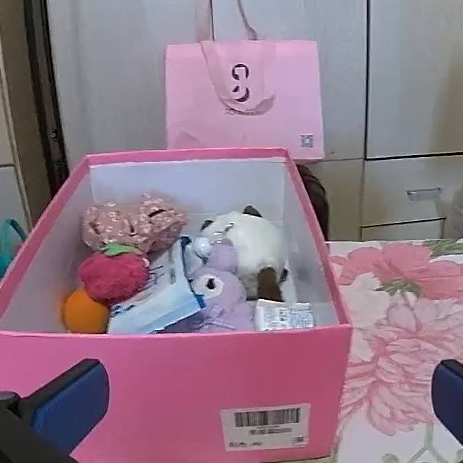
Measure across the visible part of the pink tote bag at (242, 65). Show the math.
Real size ≈ 31.0 cm
Edges: (166, 65), (318, 65)
Size in pixels = 318 − 166 = 152 px
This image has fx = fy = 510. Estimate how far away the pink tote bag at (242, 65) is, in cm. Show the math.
Distance = focal length × real size / size in pixels = 510 × 31.0 / 152 = 104.0 cm
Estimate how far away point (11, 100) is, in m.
1.134
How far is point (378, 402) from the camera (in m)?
0.348
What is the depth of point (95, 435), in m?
0.280
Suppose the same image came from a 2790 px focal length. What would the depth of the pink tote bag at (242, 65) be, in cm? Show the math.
Distance = focal length × real size / size in pixels = 2790 × 31.0 / 152 = 569.0 cm
